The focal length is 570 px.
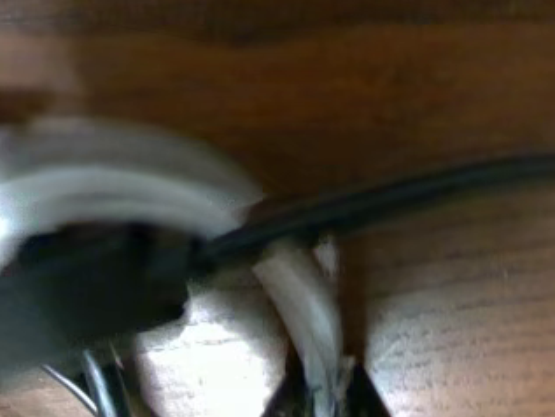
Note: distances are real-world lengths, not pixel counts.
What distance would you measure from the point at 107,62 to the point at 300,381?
5.3cm

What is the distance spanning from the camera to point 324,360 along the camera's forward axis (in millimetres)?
84

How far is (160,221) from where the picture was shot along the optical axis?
0.075 m

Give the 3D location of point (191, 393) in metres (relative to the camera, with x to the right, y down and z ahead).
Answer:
(-0.014, 0.031, 0.096)

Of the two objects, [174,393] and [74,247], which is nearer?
[74,247]

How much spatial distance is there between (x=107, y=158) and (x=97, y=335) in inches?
0.90

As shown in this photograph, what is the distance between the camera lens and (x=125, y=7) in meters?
0.066

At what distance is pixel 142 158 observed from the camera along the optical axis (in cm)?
7.3

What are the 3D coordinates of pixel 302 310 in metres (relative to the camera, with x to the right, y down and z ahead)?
(0.004, 0.015, 0.082)

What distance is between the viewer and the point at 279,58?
0.068 m

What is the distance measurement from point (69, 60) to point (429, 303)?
0.060m

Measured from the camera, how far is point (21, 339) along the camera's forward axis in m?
0.075

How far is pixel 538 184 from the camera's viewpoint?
0.246ft

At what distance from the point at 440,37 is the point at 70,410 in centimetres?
8.4

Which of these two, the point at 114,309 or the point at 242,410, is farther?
the point at 242,410

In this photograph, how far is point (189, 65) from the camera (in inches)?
2.71

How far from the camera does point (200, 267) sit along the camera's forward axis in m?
0.077

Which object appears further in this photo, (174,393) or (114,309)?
(174,393)

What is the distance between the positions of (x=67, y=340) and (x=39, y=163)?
0.023 m

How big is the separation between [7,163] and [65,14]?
0.020m

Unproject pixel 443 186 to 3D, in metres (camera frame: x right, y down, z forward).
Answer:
(0.022, -0.003, 0.074)
